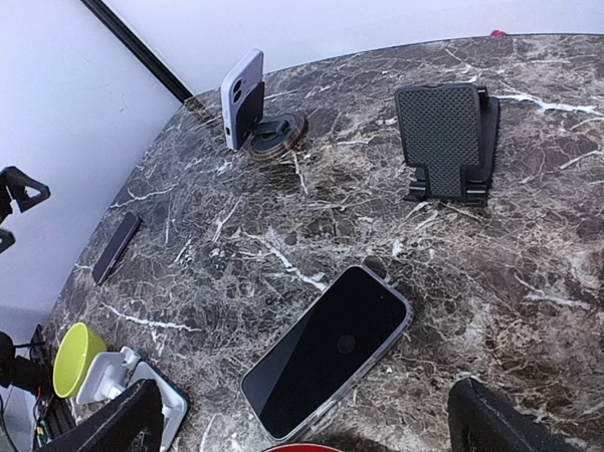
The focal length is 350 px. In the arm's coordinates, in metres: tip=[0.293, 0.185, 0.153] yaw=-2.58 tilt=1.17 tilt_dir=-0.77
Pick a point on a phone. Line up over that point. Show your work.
Phone: pixel (359, 317)
Spot straight below the gripper: (415, 426)
Offset right in the picture: about -0.030 m
Offset up in the picture: about 0.085 m
Picture right, in the arm's axes = (cos(yaw), sin(yaw)) = (cos(-2.58), sin(-2.58)) = (-0.846, -0.533)
Picture up, in the arm's axes = (-sin(yaw), cos(yaw)) = (0.533, -0.846)
Move = offset right * picture right + offset up * picture up = -0.030 * (-0.846, -0.533) + 0.085 * (0.533, -0.846) = (0.071, -0.056) m
Goal = tip + move = (0.293, 0.185) + (0.071, -0.056) = (0.364, 0.129) m
Length of the move = sqrt(0.071^2 + (-0.056)^2) = 0.090 m
Lined up before moving (within 0.02 m)? 0.090 >= 0.02, so no
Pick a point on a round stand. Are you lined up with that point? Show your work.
Round stand: pixel (267, 145)
Spot straight below the gripper: (415, 426)
Offset right in the picture: about -0.133 m
Offset up in the picture: about 0.351 m
Picture right, in the arm's axes = (cos(yaw), sin(yaw)) = (cos(-2.58), sin(-2.58)) = (-0.846, -0.533)
Picture up, in the arm's axes = (-sin(yaw), cos(yaw)) = (0.533, -0.846)
Move = offset right * picture right + offset up * picture up = -0.133 * (-0.846, -0.533) + 0.351 * (0.533, -0.846) = (0.300, -0.226) m
Goal = tip + move = (0.293, 0.185) + (0.300, -0.226) = (0.593, -0.041) m
Length of the move = sqrt(0.300^2 + (-0.226)^2) = 0.376 m
Lined up (within 0.02 m)? 0.376 >= 0.02, so no
